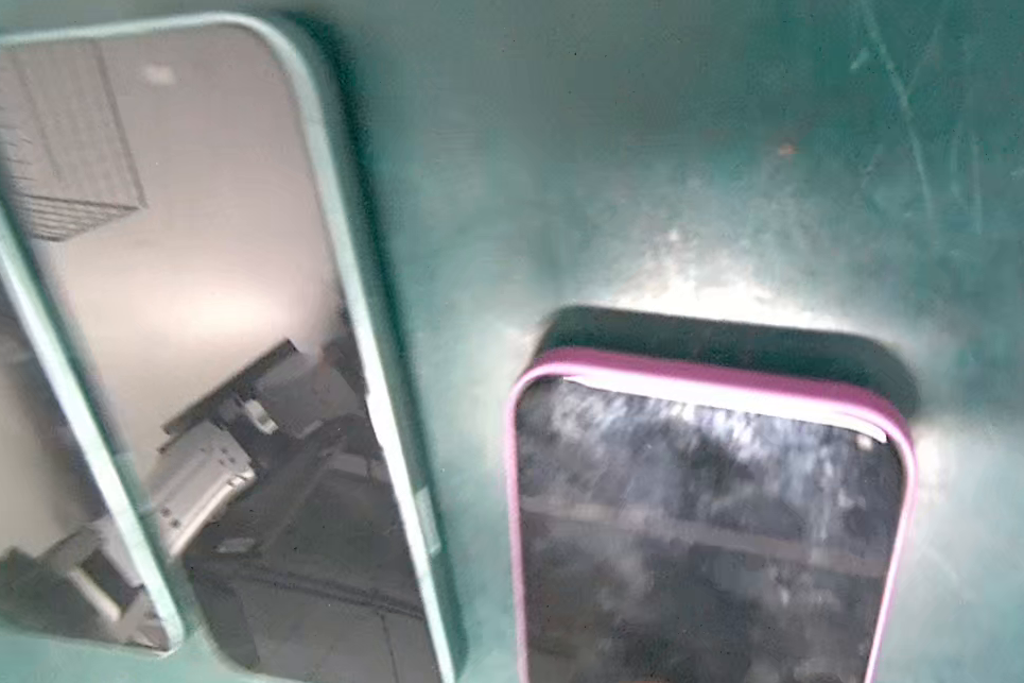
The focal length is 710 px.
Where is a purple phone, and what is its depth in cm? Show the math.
Location: (714, 493)
Edges: (517, 598), (870, 678)
Apparent span = sqrt((870 - 517)^2 + (678 - 598)^2) = 362 px
Actual span ≈ 7.1 cm
Depth = focal length * actual span / apparent span = 710 * 7.1 / 362 = 13.9 cm
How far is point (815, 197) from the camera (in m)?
0.113
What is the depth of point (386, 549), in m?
0.156
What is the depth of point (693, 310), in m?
0.125
